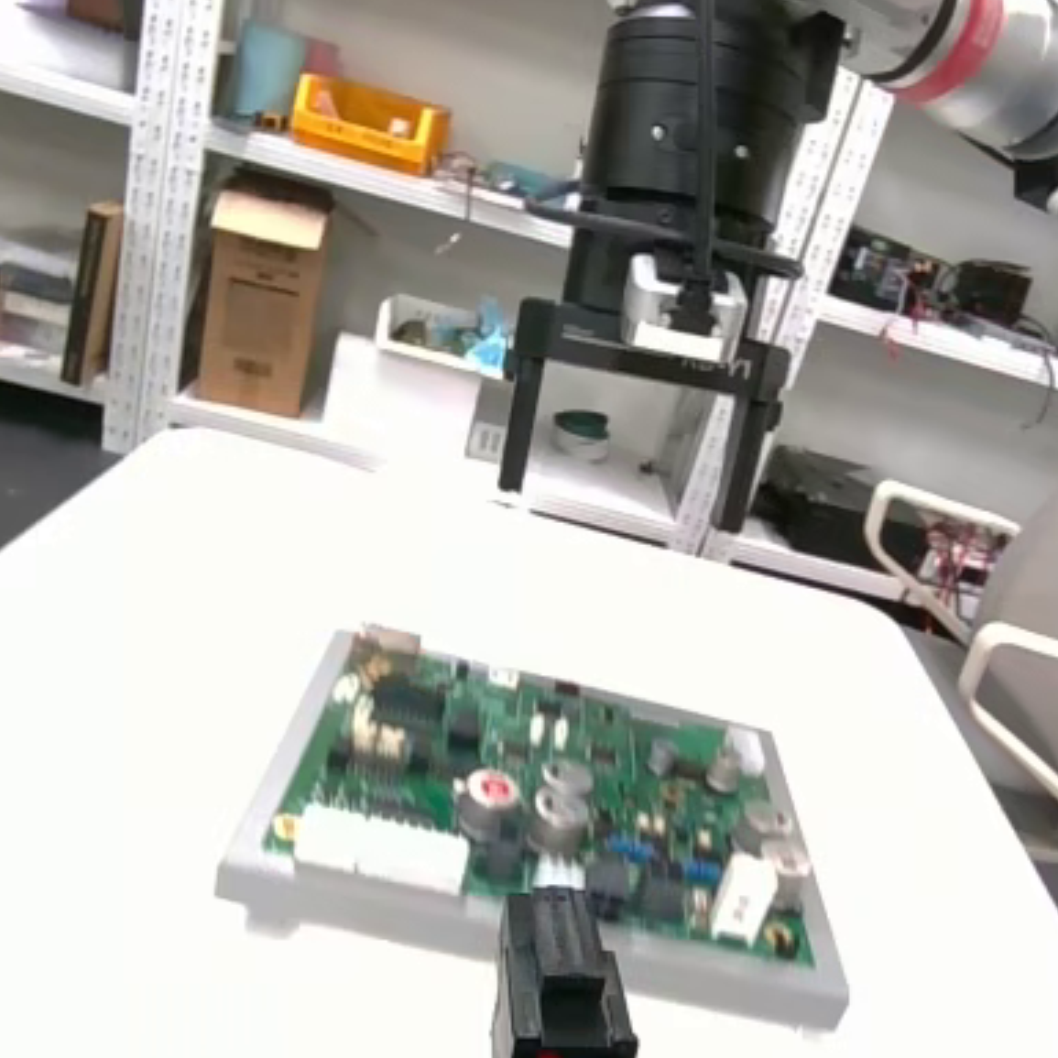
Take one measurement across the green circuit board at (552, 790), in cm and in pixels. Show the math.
Real span ≈ 16.3 cm
Edges: (310, 737), (748, 833)
Span in the image = sqrt((748 - 310)^2 + (833 - 737)^2) = 448 px
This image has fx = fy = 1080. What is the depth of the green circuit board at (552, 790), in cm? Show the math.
Distance = focal length * real span / span in the image = 1080 * 16.3 / 448 = 39.3 cm
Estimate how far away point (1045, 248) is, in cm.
281.3
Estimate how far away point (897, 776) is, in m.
0.819
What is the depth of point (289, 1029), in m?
0.450
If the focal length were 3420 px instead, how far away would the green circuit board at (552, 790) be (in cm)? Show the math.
Distance = focal length * real span / span in the image = 3420 * 16.3 / 448 = 124.4 cm
